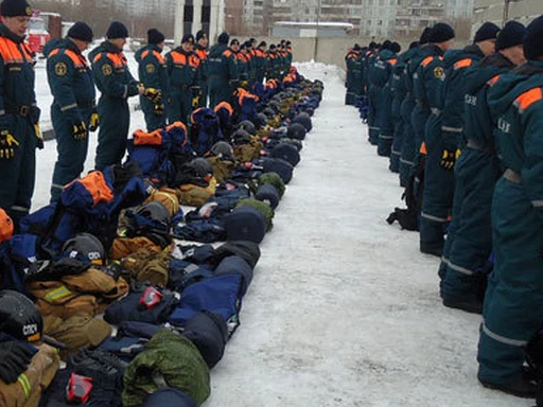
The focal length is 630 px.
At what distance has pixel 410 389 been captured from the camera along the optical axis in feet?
12.2

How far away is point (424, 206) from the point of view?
624 centimetres

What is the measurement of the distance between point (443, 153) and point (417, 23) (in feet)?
241

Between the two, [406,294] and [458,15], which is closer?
[406,294]

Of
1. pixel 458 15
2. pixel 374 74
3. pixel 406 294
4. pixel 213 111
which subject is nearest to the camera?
pixel 406 294

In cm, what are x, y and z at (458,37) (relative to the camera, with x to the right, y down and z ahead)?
(1452, -1304, 5192)

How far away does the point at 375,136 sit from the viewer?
13058mm

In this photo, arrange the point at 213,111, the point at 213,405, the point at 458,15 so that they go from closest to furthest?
the point at 213,405 → the point at 213,111 → the point at 458,15

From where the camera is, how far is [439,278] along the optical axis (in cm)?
552

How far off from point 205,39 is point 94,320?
10945mm

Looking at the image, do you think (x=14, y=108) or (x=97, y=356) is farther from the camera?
(x=14, y=108)

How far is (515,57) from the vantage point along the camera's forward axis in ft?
15.8

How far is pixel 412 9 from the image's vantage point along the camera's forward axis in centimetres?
7427

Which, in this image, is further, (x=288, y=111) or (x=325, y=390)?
(x=288, y=111)

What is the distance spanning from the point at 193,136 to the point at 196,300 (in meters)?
5.72

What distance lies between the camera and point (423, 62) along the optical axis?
7.33 meters

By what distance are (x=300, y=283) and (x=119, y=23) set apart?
458 centimetres

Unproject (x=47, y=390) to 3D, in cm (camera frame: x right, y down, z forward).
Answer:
(-116, 97, 313)

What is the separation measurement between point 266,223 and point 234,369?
2820 millimetres

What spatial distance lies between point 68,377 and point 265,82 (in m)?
16.1

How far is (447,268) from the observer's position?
5052 millimetres

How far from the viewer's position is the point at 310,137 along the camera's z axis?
14000mm

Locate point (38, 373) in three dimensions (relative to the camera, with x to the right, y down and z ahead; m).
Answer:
(-1.17, 0.86, 3.04)
